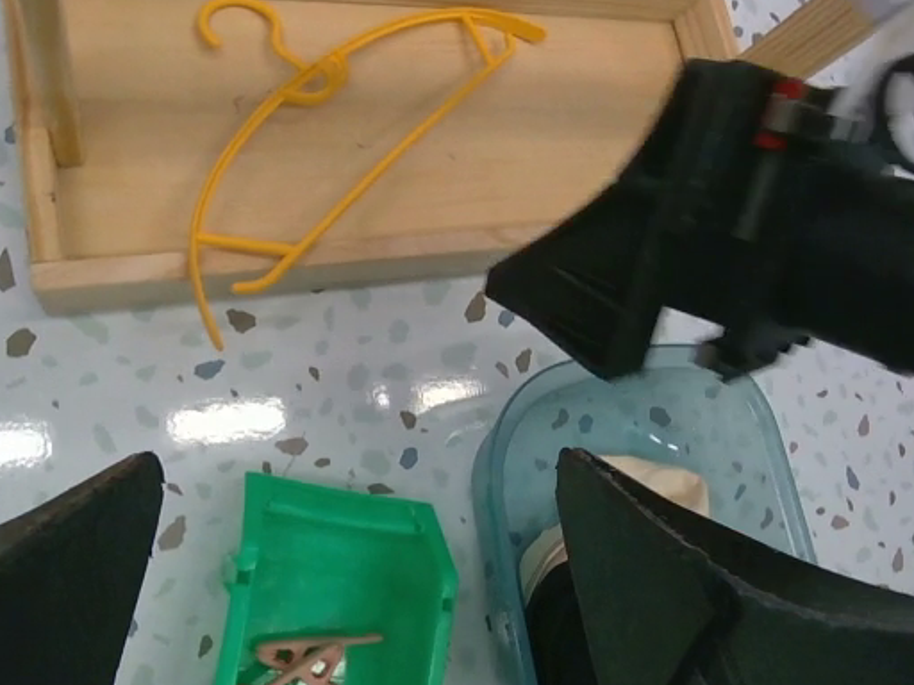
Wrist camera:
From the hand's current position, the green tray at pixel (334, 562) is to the left.
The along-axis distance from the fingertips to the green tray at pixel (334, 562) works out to 111 millimetres.
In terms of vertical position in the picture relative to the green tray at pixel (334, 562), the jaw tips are further up.
